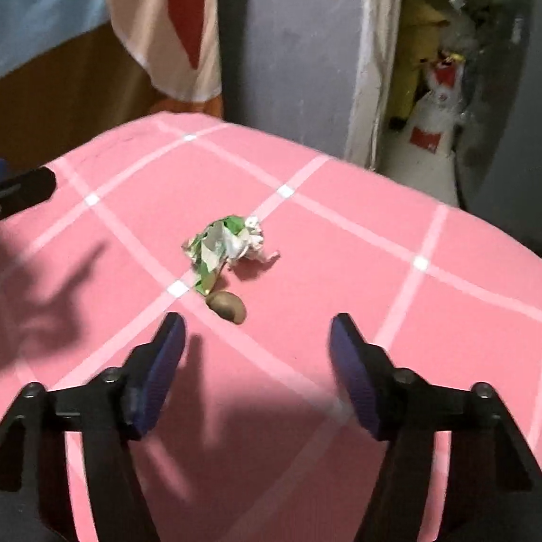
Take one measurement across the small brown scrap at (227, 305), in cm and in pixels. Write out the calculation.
True size ≈ 2.2 cm
Edge pixels: (210, 294), (246, 318)
Size in pixels = sqrt((246 - 210)^2 + (318 - 294)^2) = 43 px
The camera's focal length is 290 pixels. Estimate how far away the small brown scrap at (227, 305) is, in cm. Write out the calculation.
Distance = focal length * true size / size in pixels = 290 * 2.2 / 43 = 14.8 cm
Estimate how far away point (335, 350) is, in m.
0.11
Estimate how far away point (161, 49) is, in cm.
31.3
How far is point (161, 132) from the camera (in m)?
0.26
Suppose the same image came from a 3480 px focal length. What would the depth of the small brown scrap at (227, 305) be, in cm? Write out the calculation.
Distance = focal length * true size / size in pixels = 3480 * 2.2 / 43 = 178.0 cm
